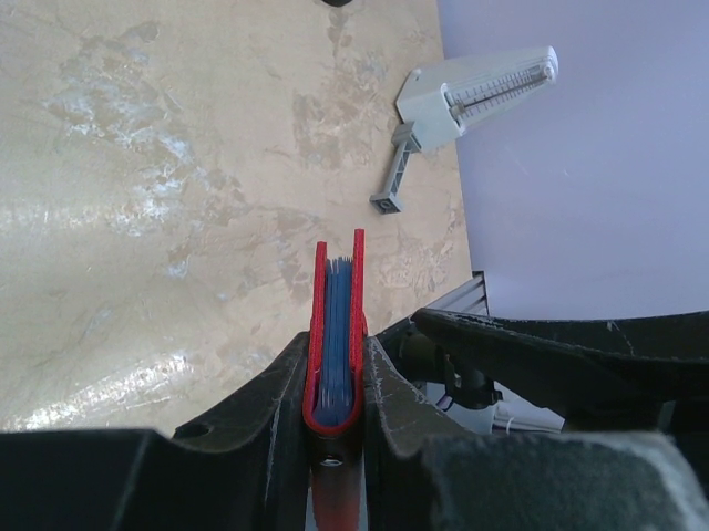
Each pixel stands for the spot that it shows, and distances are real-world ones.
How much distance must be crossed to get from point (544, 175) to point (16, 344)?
0.71 metres

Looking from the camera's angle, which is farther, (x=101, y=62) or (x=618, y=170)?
(x=618, y=170)

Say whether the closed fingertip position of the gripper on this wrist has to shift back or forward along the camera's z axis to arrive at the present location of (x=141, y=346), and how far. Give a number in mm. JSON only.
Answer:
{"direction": "forward", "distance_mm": 178}

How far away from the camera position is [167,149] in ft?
1.14

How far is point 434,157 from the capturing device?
701mm

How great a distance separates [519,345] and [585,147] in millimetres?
624

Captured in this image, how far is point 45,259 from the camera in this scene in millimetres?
279

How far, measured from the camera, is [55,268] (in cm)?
28.4

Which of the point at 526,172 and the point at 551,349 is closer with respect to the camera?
the point at 551,349

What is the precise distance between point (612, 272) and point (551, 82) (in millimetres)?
322

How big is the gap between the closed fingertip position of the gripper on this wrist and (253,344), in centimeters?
27.9

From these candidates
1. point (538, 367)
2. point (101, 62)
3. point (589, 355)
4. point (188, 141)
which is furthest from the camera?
point (188, 141)

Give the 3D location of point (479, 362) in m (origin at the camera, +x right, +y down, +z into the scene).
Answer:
(0.049, 0.039, 0.178)

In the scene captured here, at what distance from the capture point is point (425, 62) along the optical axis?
0.69m

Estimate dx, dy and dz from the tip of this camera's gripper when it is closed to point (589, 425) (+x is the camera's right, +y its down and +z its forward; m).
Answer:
(0.096, 0.036, 0.016)

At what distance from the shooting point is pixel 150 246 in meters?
0.33

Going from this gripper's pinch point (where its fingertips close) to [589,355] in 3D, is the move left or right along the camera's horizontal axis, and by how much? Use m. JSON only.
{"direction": "right", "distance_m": 0.081}

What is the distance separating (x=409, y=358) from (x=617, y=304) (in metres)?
0.38

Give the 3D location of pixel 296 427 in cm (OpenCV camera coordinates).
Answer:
(-1.2, 3.0, 8.1)

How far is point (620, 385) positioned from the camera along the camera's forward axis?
0.459 ft

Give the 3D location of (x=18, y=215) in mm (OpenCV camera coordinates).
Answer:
(-216, -34, 268)

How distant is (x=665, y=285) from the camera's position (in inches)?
25.34

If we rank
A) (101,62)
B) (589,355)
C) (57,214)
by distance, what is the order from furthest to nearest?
(101,62)
(57,214)
(589,355)

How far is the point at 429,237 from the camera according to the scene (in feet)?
2.22

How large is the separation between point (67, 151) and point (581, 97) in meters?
0.67

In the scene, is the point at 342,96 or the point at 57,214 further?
the point at 342,96

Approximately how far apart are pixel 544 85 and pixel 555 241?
27.3cm
